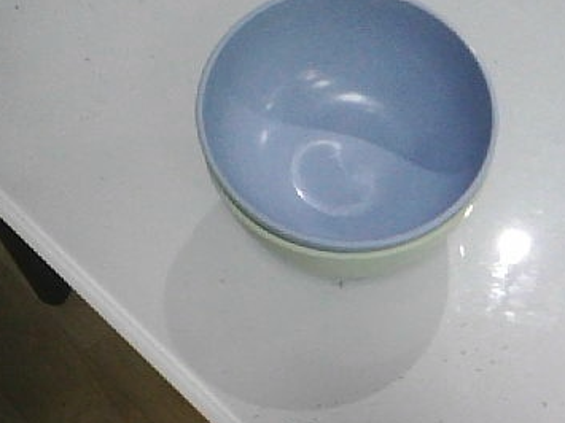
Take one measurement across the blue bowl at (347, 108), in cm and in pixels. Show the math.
Actual span ≈ 13.4 cm
Edges: (198, 119), (494, 119)
Apparent span = 494 - 198 = 296 px
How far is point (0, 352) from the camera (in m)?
1.201
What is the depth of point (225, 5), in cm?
47.9
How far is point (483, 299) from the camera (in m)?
0.396
